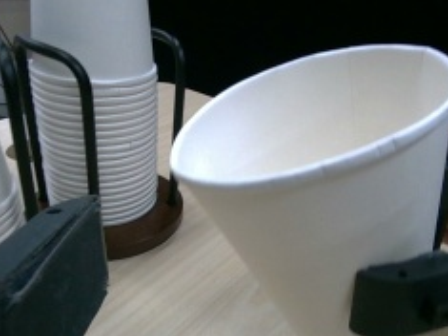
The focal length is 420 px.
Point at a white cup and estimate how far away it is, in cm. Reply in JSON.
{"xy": [342, 207], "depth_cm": 10.0}
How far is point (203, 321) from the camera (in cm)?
23.3
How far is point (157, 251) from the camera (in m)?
0.279
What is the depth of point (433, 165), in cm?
11.0
